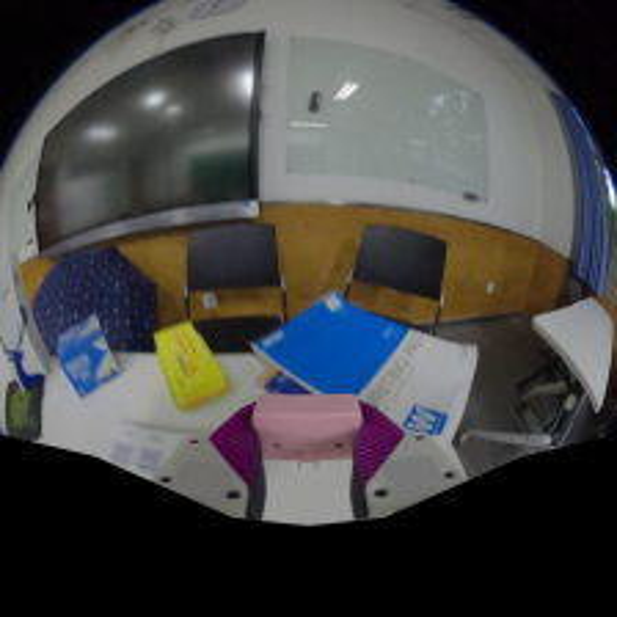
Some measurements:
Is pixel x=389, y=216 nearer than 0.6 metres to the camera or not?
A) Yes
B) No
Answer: B) No
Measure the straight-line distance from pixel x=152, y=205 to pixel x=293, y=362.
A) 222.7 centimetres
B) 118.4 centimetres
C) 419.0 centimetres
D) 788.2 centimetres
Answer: B) 118.4 centimetres
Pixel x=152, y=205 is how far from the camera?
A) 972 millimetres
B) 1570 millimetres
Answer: A) 972 millimetres
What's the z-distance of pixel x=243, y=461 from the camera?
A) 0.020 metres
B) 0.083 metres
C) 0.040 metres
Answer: B) 0.083 metres
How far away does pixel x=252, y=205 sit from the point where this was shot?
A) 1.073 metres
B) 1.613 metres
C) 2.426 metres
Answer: A) 1.073 metres
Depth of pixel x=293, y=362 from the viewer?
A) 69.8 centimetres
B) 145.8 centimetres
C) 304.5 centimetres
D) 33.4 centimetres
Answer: D) 33.4 centimetres
